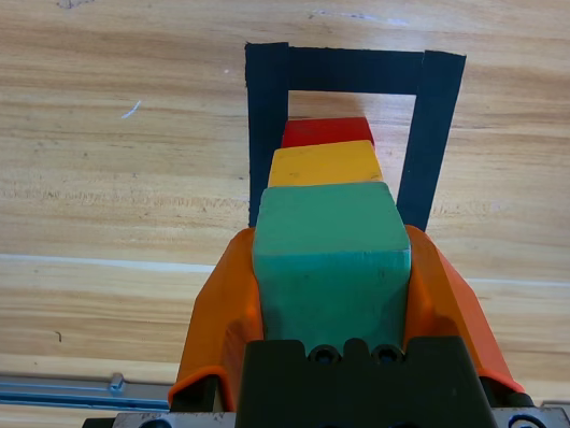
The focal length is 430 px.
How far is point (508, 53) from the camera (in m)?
0.194
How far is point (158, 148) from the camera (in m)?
0.223
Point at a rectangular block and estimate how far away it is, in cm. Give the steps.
Location: (346, 161)
Edge pixels: (271, 167), (376, 160)
Size in pixels = sqrt((376 - 271)**2 + (167 - 160)**2) = 105 px
Physical size ~ 3.8 cm
Distance from the camera = focal length * physical size / size in pixels = 430 * 3.8 / 105 = 15.6 cm
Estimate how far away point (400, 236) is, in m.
0.113
